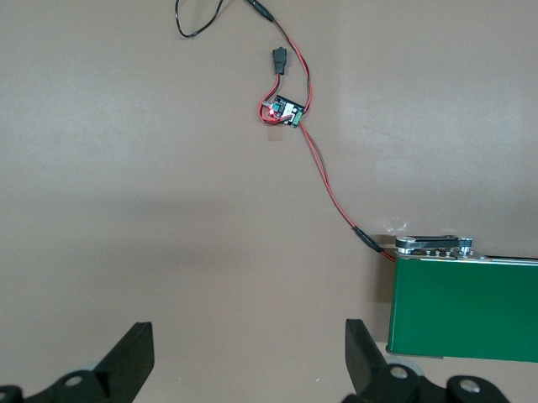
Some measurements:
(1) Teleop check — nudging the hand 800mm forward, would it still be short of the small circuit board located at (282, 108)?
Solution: No
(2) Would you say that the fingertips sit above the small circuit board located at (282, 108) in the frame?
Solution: No.
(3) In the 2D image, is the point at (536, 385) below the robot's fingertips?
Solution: Yes.
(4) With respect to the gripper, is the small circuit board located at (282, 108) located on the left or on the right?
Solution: My answer: right.
